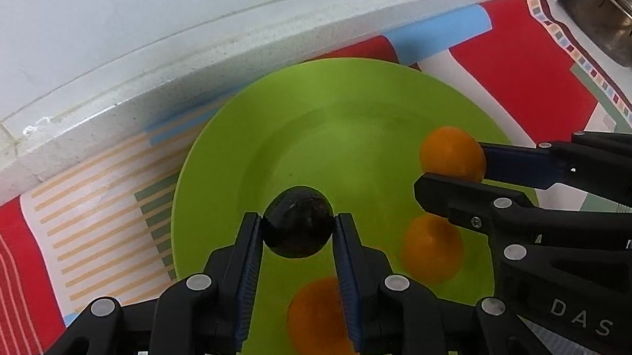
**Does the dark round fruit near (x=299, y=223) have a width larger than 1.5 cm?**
yes

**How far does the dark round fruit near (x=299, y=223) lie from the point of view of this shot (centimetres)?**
10.7 cm

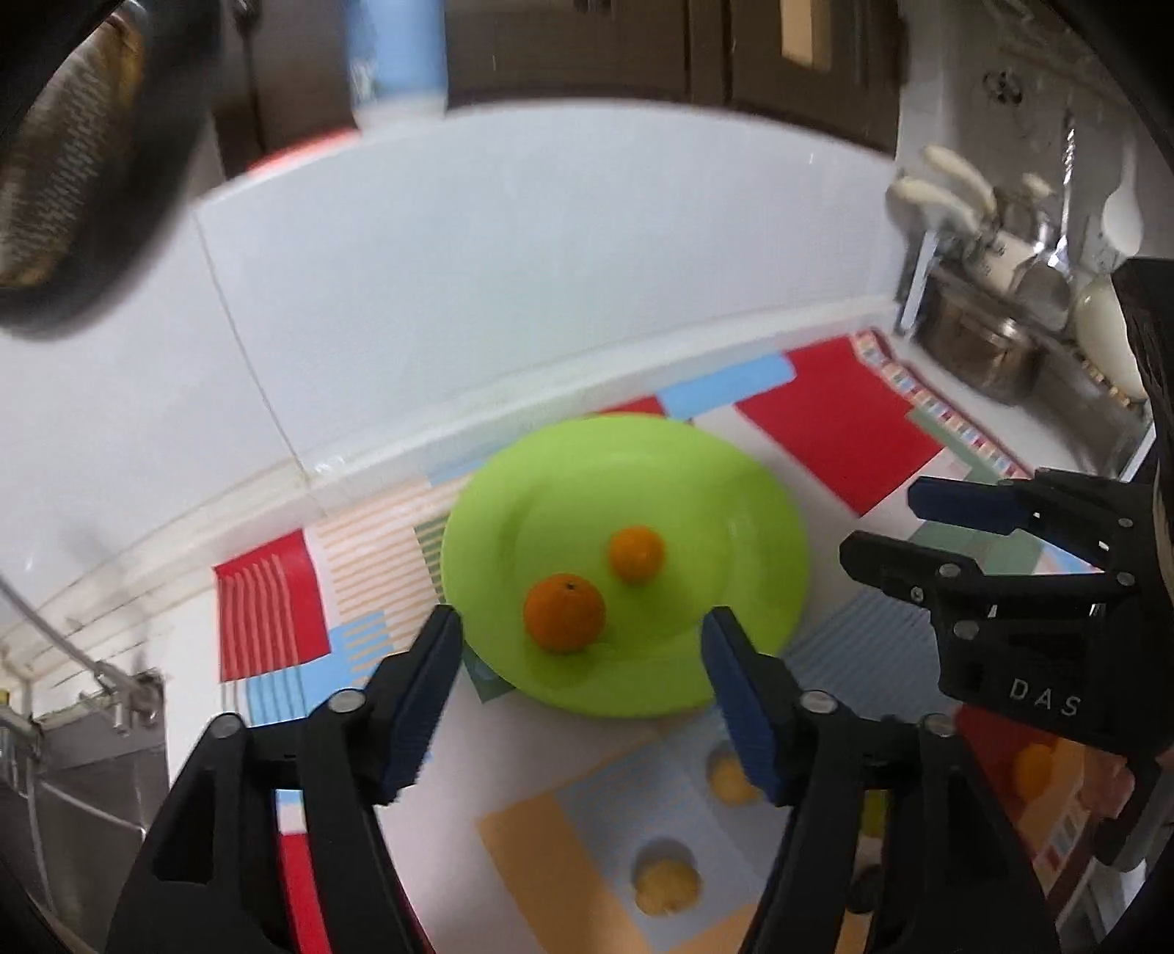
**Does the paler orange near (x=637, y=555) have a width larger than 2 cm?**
yes

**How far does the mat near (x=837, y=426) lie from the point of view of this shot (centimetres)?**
35.0 cm

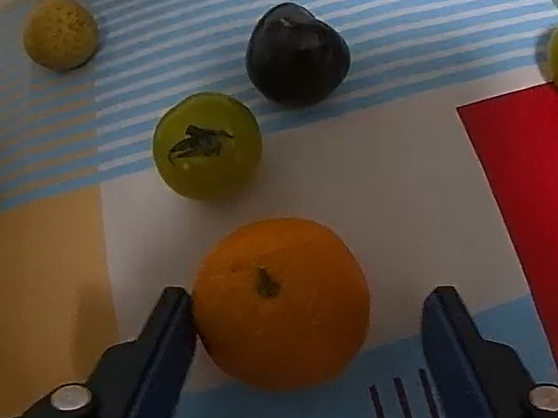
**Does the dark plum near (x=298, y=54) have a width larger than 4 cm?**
no

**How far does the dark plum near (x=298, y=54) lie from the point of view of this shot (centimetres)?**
13.8 cm

